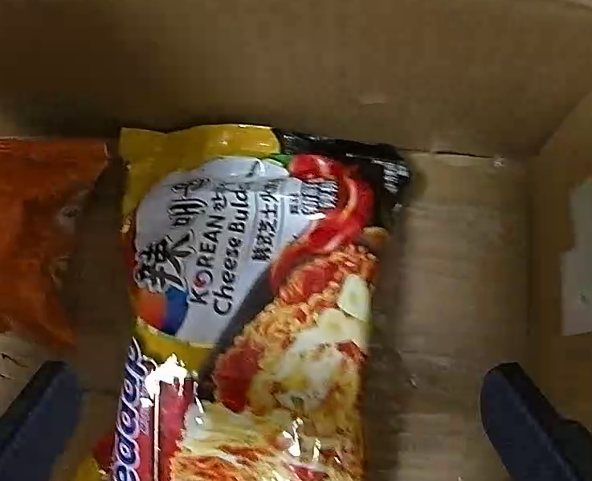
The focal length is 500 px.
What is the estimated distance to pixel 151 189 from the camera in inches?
7.45

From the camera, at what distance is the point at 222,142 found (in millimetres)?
187

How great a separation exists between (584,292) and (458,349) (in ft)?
0.196

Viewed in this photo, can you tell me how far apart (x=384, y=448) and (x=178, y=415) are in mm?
81

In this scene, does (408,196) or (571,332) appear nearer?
(571,332)

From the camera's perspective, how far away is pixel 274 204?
0.171 meters

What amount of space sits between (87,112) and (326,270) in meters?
0.120

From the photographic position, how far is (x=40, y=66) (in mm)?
159

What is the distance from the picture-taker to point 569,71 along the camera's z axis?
135 millimetres

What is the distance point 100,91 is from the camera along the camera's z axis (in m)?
0.177

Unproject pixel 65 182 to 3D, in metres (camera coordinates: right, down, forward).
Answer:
(-0.092, -0.023, 0.184)

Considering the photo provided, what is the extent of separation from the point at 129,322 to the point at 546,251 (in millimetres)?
169

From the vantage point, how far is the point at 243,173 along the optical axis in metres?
0.179

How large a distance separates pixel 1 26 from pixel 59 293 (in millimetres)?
115

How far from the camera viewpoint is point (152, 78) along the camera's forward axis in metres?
0.166

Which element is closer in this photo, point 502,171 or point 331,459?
point 331,459

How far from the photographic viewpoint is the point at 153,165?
0.644 ft

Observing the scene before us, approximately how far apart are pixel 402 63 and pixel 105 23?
0.307ft

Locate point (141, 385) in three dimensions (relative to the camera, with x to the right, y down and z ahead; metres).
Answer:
(-0.052, 0.050, 0.160)

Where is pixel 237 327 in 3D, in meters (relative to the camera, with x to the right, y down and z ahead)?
(-0.019, 0.028, 0.159)
